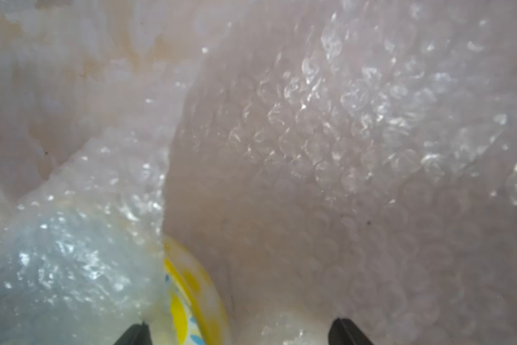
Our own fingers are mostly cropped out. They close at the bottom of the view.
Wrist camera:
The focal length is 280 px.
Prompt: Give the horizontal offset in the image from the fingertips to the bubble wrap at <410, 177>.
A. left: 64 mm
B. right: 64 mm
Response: B

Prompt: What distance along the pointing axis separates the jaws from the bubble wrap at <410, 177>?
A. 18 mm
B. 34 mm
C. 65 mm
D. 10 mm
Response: B

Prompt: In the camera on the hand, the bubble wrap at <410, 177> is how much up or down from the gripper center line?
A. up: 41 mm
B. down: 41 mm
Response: A

